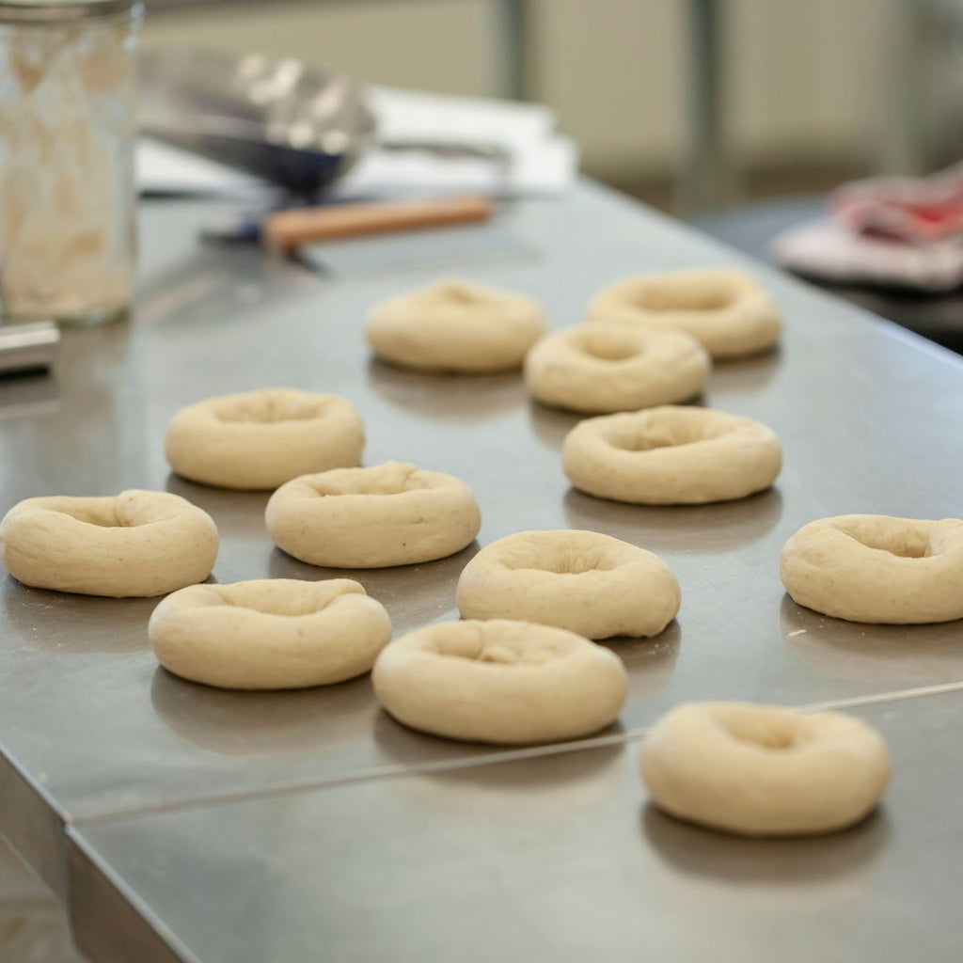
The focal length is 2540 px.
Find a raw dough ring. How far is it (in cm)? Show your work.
Pixel: (500, 683)
Endpoints: (371, 675), (626, 688)
Size in the image = sqrt((626 - 371)**2 + (688 - 675)**2) = 255 px
Real size ~ 9.2 cm
Distance = focal length * real size / size in the image = 2540 * 9.2 / 255 = 91.6 cm
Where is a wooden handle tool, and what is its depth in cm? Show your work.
Pixel: (367, 218)
Endpoints: (261, 232), (492, 205)
Size in the image = sqrt((492 - 261)**2 + (232 - 205)**2) = 233 px
Real size ~ 13.9 cm
Distance = focal length * real size / size in the image = 2540 * 13.9 / 233 = 151.5 cm
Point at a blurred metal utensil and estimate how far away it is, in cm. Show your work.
Pixel: (270, 116)
Endpoints: (143, 86), (510, 167)
Size in the image = sqrt((510 - 143)**2 + (167 - 86)**2) = 376 px
Real size ~ 23.7 cm
Distance = focal length * real size / size in the image = 2540 * 23.7 / 376 = 160.1 cm
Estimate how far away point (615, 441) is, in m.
1.15
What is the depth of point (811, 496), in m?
1.12
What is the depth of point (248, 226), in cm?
153.5
